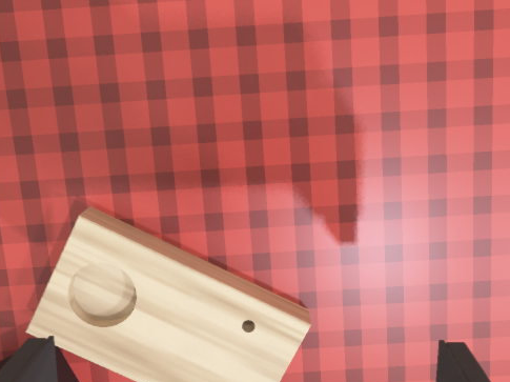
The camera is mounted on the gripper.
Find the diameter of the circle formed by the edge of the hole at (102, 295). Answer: ~2.7cm
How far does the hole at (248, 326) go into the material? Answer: ~0.7cm
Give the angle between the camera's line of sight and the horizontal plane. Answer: ~77°
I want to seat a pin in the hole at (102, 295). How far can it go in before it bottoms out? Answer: ~0.6cm
